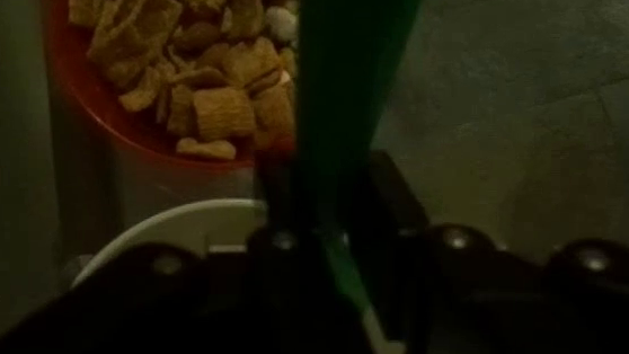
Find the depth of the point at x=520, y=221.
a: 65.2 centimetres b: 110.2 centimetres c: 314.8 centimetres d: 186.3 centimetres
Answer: b
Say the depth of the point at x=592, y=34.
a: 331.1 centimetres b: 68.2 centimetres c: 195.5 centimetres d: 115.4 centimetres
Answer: d
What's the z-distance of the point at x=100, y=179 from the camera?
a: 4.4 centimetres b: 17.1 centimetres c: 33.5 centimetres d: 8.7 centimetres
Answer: c
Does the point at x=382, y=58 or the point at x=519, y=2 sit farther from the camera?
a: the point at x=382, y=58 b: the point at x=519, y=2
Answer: b
